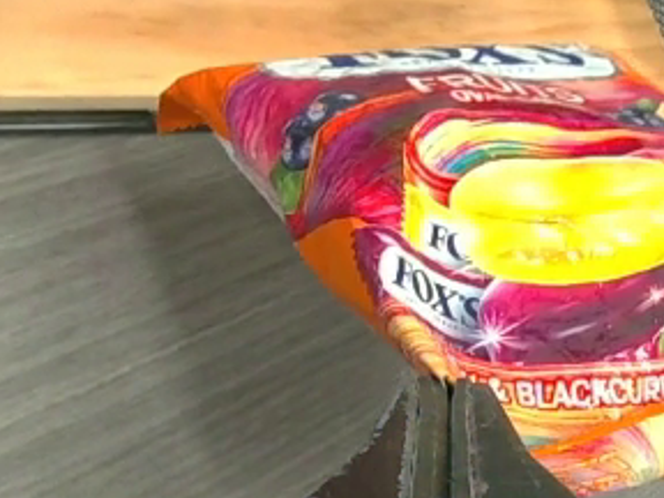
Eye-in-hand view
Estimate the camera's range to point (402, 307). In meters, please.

0.160 m.

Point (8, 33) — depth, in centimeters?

That's 28.4 cm.

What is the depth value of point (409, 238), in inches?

Close to 6.7 in.

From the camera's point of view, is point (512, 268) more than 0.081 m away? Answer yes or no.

yes

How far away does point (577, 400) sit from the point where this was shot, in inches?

Its depth is about 6.2 in.

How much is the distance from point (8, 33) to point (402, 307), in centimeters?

I'd say 17.9 cm.

